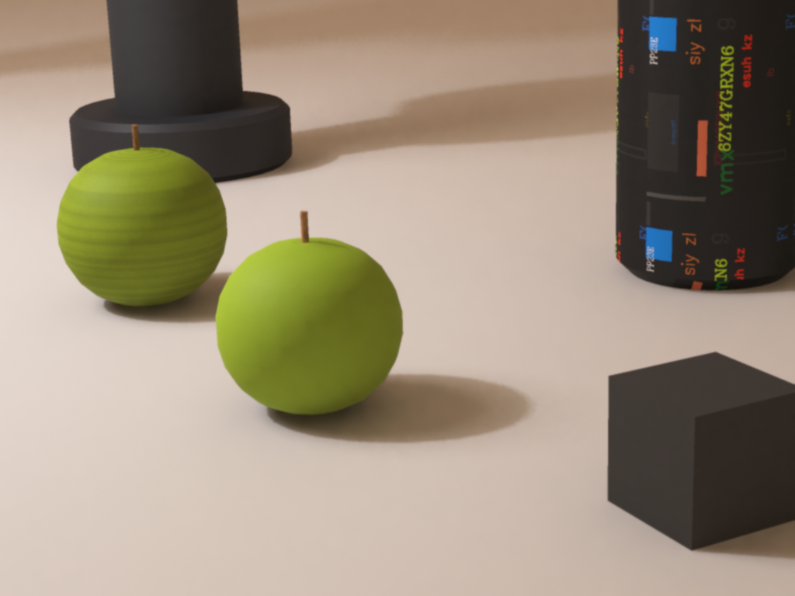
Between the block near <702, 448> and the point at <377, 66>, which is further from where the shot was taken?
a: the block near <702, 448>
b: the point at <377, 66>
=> b
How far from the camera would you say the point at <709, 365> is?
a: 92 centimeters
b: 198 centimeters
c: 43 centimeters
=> c
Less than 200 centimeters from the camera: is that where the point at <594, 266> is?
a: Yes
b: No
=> a
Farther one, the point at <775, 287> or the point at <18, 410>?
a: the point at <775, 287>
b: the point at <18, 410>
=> a
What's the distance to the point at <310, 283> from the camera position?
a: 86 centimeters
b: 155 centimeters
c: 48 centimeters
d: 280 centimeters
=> c
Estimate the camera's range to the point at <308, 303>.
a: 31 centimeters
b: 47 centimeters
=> b
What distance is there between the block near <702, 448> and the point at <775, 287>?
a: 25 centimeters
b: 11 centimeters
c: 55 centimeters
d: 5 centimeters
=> a
